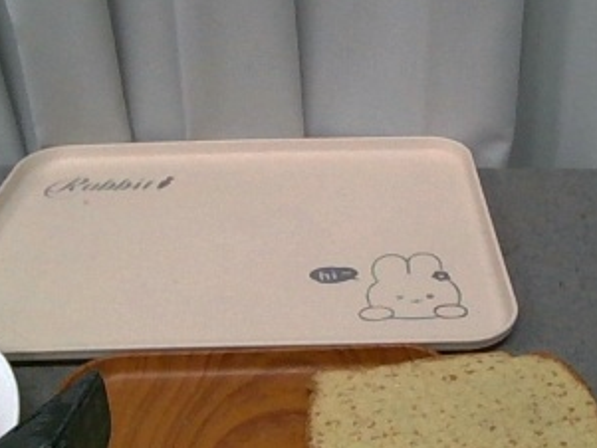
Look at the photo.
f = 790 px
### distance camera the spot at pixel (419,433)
37.7 cm

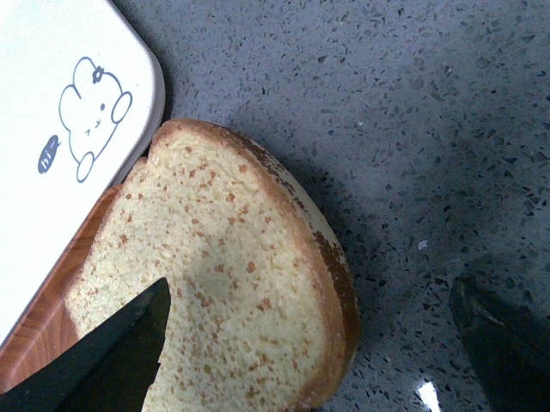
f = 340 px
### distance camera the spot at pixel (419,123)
11.0 cm

